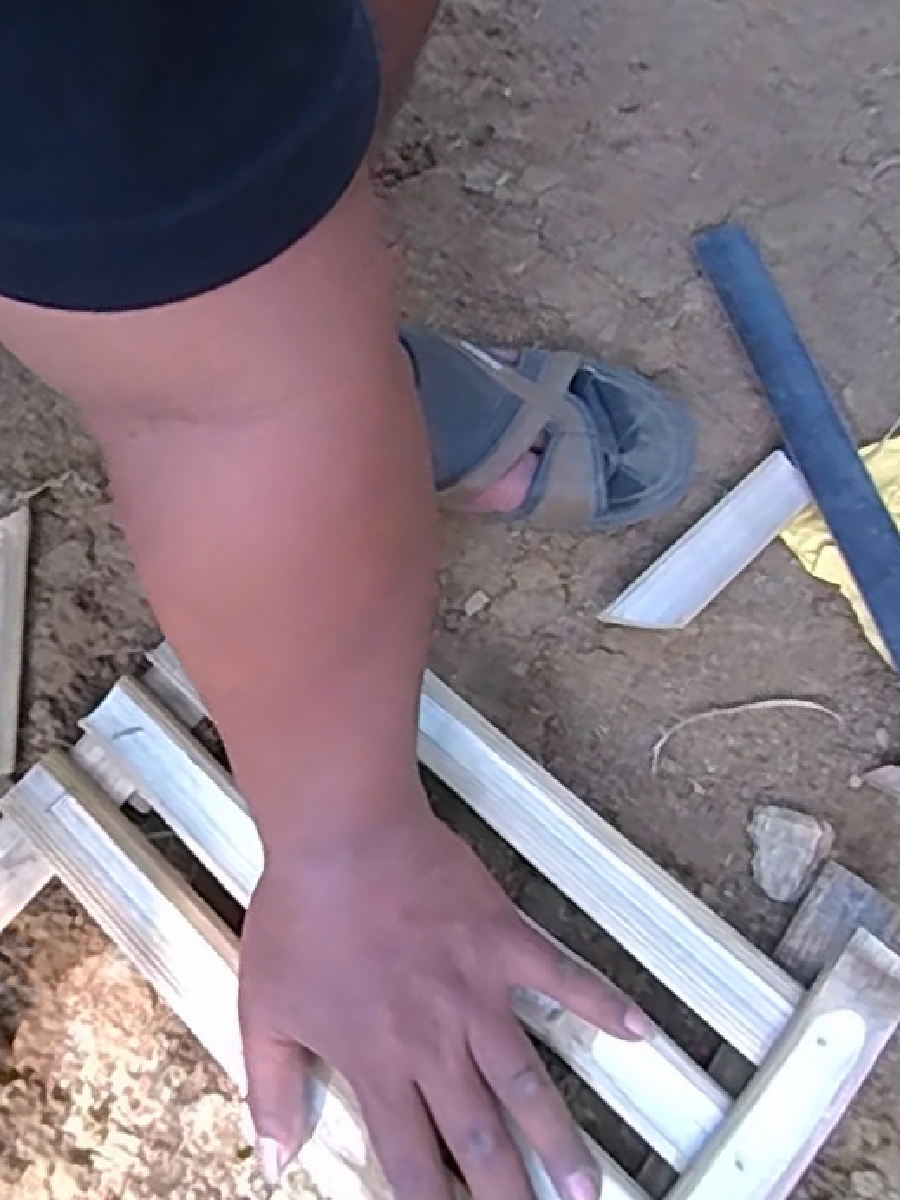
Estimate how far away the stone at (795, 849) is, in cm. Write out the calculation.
Edge pixels: (789, 808), (789, 904)
Real span ≈ 4.4 cm
Apparent span = 904 - 808 = 96 px
Focal length ≈ 980 px
Distance from the camera = focal length · real span / apparent span = 980 · 4.4 / 96 = 44.9 cm
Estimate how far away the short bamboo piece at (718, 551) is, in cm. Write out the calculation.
Edge pixels: (630, 628), (797, 468)
Real span ≈ 11.8 cm
Apparent span = √((797 - 630)² + (628 - 468)²) = 231 px
Distance from the camera = focal length · real span / apparent span = 980 · 11.8 / 231 = 50.1 cm
